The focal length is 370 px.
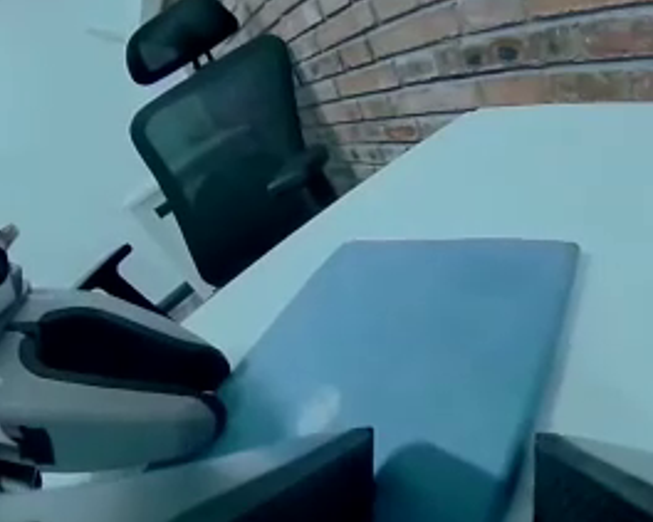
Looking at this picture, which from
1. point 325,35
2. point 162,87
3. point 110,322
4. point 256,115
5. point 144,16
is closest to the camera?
point 110,322

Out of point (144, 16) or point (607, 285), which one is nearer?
point (607, 285)

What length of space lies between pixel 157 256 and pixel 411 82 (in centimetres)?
217.8

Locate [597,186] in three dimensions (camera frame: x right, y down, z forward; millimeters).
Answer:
(153, -44, 175)

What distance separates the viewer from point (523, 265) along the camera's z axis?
153 mm

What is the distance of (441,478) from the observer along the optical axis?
10.6 cm

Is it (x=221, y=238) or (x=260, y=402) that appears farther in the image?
(x=221, y=238)

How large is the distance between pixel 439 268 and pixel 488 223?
1.84 inches

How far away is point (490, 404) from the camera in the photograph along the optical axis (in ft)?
0.37

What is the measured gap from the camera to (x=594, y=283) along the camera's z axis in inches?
5.05

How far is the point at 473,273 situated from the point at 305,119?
1060mm

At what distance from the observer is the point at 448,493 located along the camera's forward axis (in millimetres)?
105

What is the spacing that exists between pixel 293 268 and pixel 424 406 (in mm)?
174

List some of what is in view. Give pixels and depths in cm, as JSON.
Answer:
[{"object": "notebook", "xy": [414, 352], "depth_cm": 15.0}]

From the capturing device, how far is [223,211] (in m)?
1.07

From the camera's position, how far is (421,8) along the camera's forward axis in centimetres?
50.5

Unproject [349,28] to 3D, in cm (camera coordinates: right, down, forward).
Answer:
(2.3, -46.0, 68.5)

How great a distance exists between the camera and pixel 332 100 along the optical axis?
0.92 m
